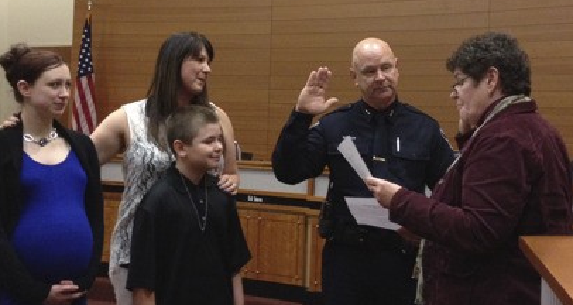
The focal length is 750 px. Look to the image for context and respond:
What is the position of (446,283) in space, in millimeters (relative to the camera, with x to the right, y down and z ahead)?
(385, 314, 1778)

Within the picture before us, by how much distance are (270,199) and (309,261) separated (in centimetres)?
52

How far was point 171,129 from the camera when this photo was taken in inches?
86.2

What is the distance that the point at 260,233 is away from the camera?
519cm

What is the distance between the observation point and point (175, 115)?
2.22m

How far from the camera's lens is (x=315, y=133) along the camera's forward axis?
2.63 m

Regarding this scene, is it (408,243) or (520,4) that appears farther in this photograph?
(520,4)

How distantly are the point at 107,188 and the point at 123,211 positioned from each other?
12.0 feet

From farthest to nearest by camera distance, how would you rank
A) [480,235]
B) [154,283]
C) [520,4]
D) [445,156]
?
[520,4]
[445,156]
[154,283]
[480,235]

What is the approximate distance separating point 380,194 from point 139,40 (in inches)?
258

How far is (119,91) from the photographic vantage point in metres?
8.19

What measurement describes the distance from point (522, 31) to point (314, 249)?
2589 millimetres

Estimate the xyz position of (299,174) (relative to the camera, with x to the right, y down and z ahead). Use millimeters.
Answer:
(47, 76, 2614)

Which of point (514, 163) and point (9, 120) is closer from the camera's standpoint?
point (514, 163)

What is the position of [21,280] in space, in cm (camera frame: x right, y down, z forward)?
(-70, 34, 203)

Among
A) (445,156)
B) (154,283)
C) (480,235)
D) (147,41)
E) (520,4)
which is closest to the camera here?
(480,235)

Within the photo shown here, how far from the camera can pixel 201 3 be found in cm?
773

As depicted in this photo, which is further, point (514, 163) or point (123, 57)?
point (123, 57)

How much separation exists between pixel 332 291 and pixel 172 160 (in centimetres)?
67

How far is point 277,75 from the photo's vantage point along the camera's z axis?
736 centimetres

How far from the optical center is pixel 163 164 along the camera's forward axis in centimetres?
231

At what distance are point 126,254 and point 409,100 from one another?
467cm

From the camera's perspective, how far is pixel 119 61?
8.19 metres
